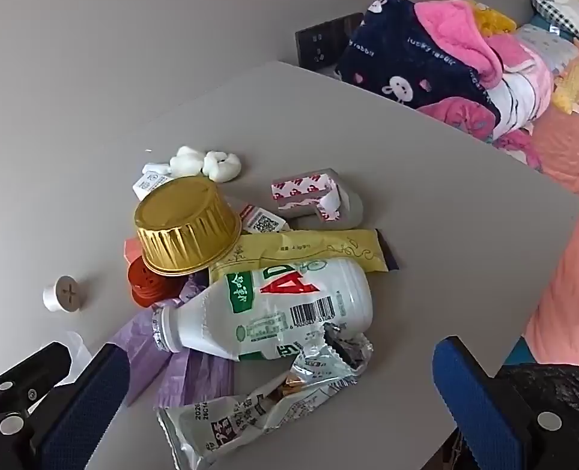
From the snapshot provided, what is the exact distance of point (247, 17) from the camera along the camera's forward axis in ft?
1.55

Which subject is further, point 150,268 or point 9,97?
point 9,97

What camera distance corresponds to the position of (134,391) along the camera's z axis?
0.22 meters

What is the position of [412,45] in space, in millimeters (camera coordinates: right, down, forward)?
(194, -296, 499)

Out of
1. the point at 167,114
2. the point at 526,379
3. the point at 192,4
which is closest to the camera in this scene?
the point at 526,379

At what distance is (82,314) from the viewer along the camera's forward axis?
0.28 metres

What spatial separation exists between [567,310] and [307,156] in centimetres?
69.4

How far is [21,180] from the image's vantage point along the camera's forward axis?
0.38 metres

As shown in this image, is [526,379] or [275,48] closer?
[526,379]

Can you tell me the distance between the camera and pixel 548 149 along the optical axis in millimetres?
745

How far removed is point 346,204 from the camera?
27.5 centimetres

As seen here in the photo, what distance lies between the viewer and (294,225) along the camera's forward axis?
30.2 centimetres

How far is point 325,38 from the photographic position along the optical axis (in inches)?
22.94

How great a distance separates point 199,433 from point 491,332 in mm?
204

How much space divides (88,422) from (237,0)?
0.53 metres

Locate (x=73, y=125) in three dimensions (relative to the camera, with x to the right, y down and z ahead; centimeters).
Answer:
(-27.2, -14.0, 39.4)

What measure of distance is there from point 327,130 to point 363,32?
0.28m
